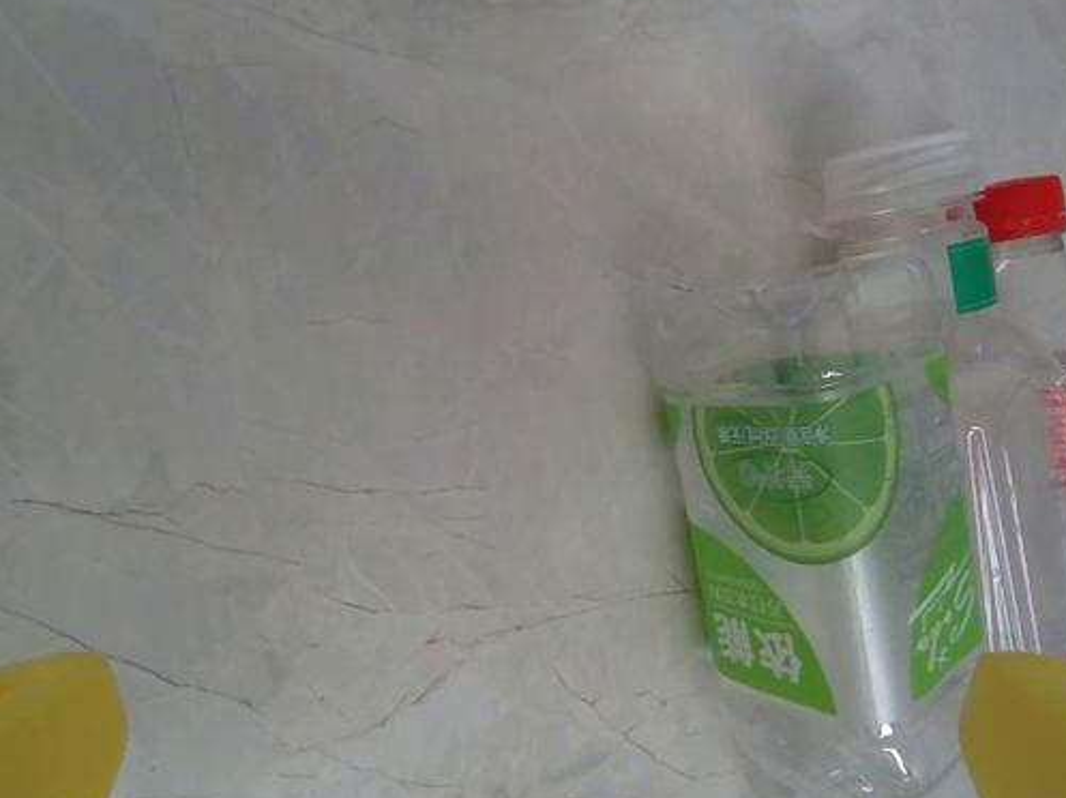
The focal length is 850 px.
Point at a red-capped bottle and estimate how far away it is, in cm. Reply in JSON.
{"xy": [1049, 301], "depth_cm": 25.6}
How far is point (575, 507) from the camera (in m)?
0.201
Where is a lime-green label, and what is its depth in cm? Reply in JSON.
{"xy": [944, 625], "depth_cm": 18.9}
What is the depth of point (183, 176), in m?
0.150
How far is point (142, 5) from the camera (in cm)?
14.7
